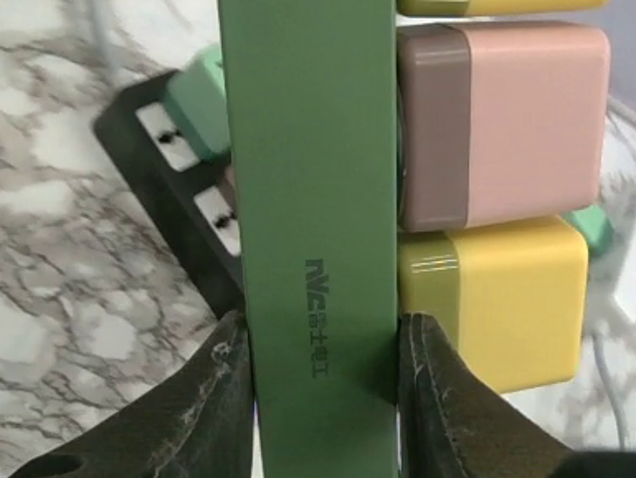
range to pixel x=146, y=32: 16.1 in
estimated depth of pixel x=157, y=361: 13.7 in
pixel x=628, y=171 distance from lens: 27.7 in
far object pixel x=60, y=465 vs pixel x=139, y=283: Pixel x=139, y=283
